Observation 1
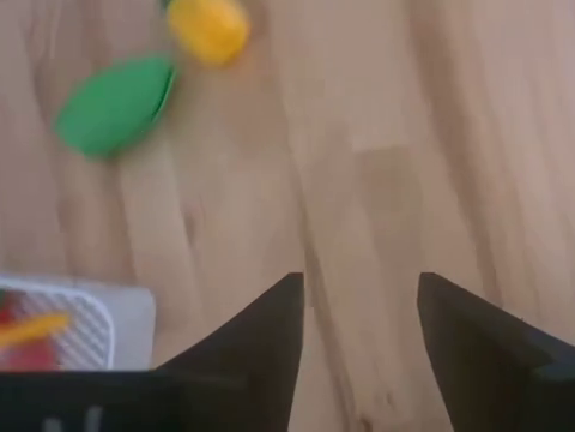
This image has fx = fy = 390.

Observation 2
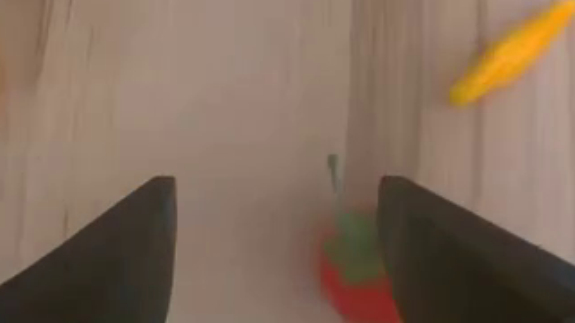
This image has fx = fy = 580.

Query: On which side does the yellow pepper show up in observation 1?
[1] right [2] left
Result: 2
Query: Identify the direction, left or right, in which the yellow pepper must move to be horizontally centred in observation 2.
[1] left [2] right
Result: 1
